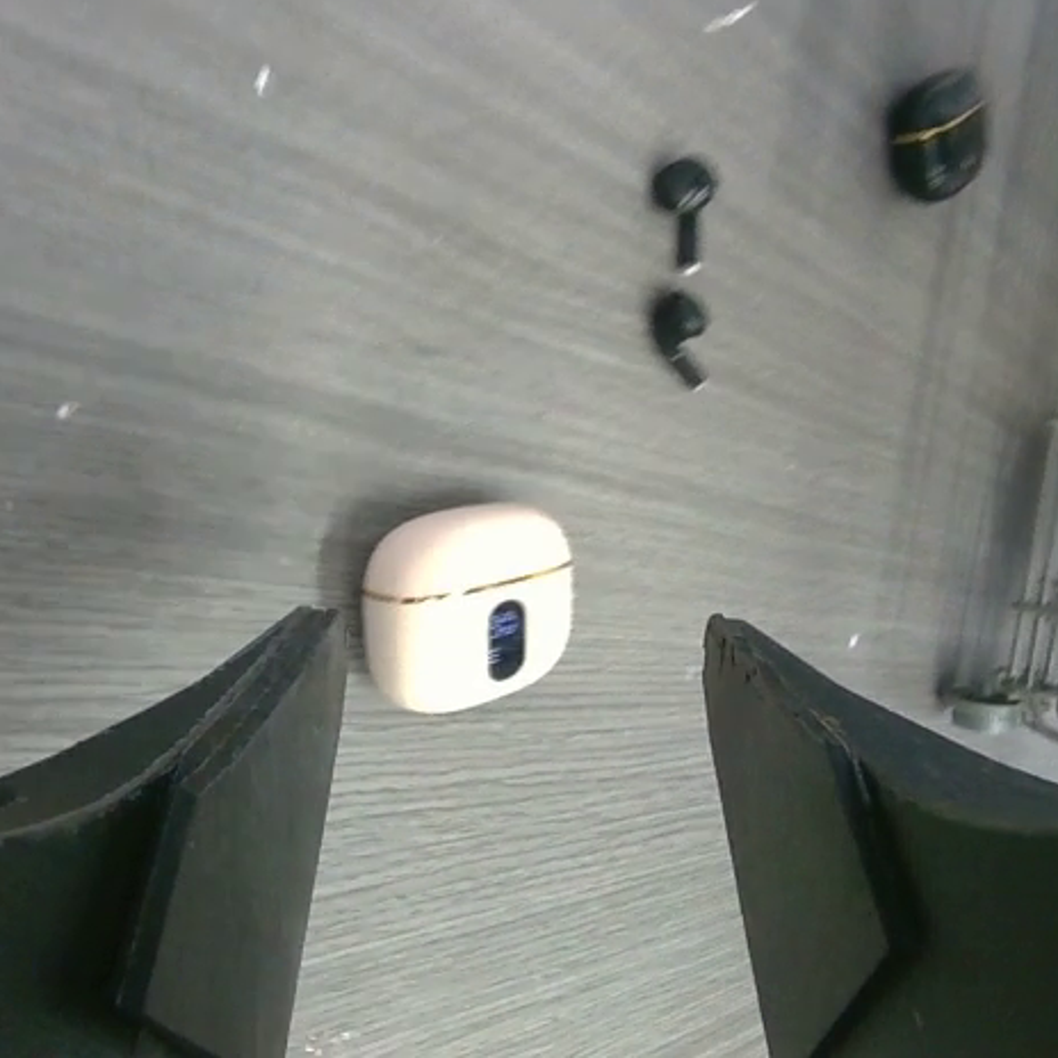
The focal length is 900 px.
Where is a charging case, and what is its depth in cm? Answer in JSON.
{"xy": [468, 584], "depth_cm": 19.1}
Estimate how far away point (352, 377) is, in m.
0.191
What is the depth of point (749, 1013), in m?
0.351
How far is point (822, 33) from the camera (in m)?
0.299
